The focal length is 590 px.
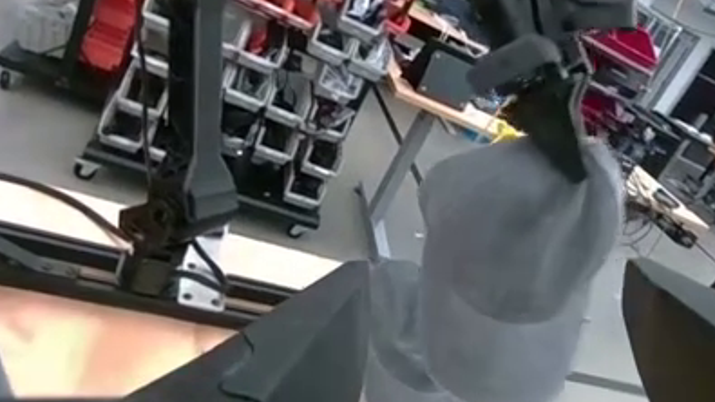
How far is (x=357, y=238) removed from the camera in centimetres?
267.6

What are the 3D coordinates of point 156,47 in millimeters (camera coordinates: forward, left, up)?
(2119, 689, 534)

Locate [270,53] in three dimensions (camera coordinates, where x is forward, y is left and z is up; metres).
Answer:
(2.253, 0.321, 0.560)

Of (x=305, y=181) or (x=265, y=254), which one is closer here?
(x=265, y=254)

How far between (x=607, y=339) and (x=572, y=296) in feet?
9.59

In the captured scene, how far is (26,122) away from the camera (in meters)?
2.36

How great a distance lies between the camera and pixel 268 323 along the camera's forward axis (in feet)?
0.26

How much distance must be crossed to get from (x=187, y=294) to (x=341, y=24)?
5.413 feet

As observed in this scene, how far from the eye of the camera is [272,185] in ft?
8.12

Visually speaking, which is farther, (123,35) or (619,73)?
(619,73)

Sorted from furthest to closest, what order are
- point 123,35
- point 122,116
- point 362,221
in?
point 362,221, point 123,35, point 122,116

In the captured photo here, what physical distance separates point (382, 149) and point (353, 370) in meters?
3.69

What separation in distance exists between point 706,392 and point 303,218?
7.895 feet

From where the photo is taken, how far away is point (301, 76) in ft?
7.63

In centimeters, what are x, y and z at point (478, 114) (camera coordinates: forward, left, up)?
(244.9, -52.3, 36.9)

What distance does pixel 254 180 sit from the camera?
8.068ft

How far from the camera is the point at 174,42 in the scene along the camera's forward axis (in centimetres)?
57.0

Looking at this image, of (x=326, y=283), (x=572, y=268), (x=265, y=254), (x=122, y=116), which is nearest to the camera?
(x=326, y=283)

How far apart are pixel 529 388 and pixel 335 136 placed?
201.4cm

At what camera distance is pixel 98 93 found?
258.8 cm

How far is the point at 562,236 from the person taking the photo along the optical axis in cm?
39.4

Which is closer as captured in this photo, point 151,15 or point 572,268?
point 572,268

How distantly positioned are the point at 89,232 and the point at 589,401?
2314 millimetres
